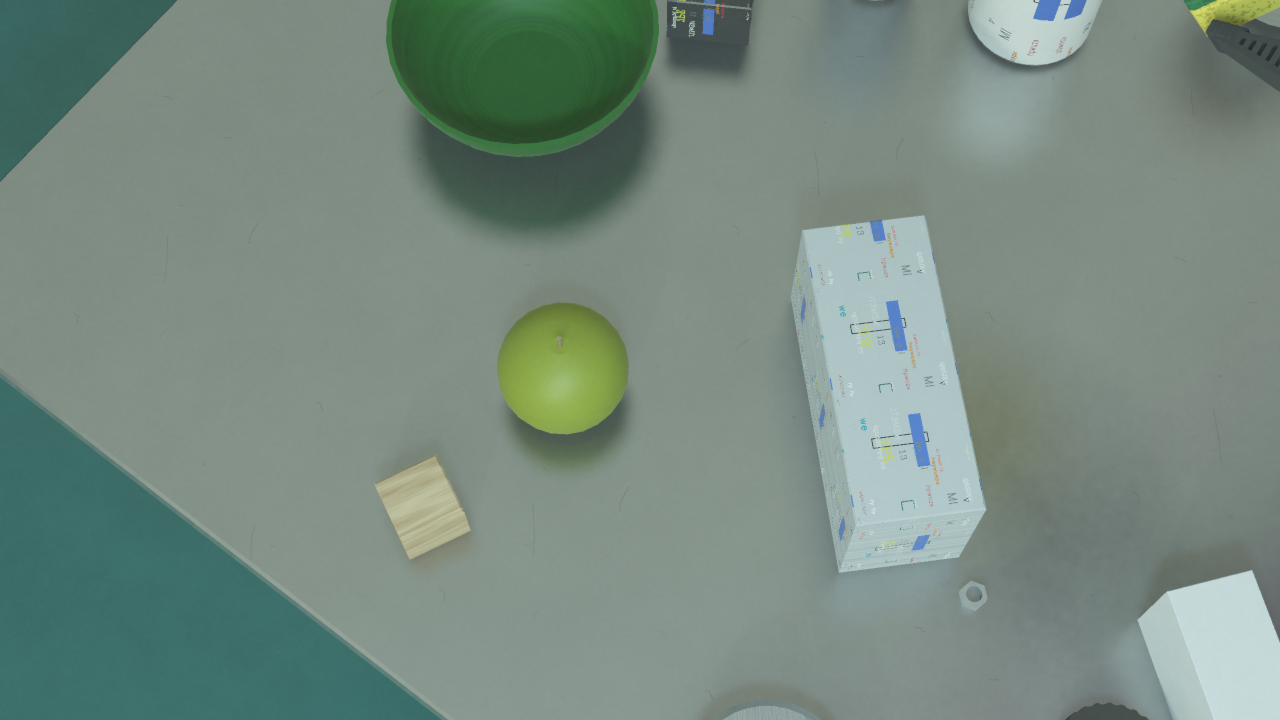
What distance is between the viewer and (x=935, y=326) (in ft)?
3.05

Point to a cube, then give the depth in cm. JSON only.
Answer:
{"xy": [423, 506], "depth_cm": 95.4}

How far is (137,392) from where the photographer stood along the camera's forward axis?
101.7 centimetres

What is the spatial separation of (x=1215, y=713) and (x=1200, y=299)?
0.832 feet

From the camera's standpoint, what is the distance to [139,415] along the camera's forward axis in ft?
3.32

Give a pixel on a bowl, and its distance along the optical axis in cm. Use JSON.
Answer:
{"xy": [521, 67], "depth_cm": 108.6}

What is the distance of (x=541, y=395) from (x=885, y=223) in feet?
0.65

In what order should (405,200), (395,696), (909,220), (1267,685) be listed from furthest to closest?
(395,696), (405,200), (909,220), (1267,685)

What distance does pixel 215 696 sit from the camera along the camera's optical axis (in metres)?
1.74

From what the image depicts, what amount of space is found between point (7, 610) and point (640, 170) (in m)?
0.99

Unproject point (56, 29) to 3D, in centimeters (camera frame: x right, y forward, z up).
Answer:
(-63.6, 200.4, 36.0)

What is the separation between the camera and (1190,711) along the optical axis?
917 mm

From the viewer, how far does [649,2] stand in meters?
1.04

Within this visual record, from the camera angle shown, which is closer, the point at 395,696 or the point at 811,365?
the point at 811,365

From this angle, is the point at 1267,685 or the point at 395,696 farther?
the point at 395,696

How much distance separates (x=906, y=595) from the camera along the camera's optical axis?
971mm

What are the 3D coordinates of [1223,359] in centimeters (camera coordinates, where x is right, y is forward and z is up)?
(32.3, 101.9, 0.0)

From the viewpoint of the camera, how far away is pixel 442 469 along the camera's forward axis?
96.2cm

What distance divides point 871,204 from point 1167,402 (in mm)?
198
